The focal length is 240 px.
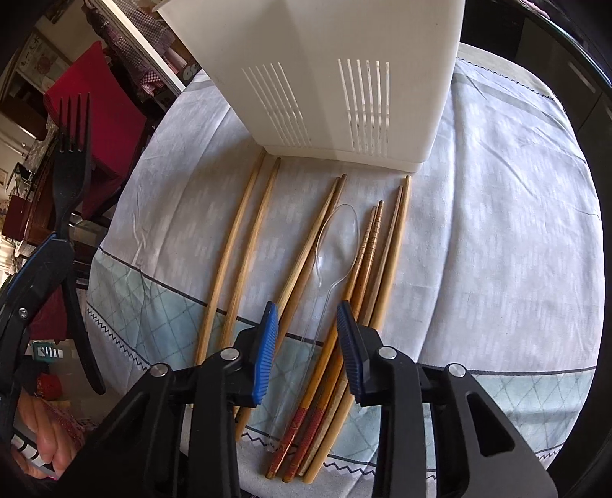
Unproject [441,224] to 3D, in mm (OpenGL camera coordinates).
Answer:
(95, 20, -142)

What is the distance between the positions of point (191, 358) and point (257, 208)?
136 millimetres

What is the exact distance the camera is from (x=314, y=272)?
0.516ft

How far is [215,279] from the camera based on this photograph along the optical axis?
0.176 metres

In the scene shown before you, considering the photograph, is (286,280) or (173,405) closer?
(173,405)

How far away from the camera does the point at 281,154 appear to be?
7.34 inches

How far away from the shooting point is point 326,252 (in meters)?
0.159

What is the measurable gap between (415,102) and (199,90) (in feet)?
1.076

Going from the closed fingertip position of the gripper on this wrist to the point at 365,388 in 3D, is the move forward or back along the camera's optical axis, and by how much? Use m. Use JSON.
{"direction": "back", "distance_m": 0.064}

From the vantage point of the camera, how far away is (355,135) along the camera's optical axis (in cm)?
13.4

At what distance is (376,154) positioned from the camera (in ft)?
0.483

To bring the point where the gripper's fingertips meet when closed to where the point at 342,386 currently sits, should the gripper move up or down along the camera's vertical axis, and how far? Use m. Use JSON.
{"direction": "down", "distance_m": 0.047}

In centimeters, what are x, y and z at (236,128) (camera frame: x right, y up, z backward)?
(-7.0, 13.0, -21.5)

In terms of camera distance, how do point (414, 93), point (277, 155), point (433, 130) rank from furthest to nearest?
point (277, 155)
point (433, 130)
point (414, 93)

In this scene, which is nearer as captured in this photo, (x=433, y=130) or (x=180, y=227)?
(x=433, y=130)

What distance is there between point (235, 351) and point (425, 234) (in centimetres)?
13.5

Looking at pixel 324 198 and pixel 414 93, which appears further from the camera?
pixel 324 198

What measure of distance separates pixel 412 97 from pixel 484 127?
0.135m

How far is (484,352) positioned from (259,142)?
0.752 ft

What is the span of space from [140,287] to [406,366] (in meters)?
0.239

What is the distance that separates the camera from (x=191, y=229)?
19.5 cm

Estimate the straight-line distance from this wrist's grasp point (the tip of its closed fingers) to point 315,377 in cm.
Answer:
4.4

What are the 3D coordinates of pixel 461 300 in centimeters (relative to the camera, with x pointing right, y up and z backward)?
(10.2, -3.1, -12.7)

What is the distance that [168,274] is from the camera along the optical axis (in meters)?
0.190

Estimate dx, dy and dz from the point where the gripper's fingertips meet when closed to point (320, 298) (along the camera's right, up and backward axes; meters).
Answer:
(0.010, 0.007, -0.023)

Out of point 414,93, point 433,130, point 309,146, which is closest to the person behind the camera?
point 414,93

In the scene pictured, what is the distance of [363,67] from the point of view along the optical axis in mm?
80
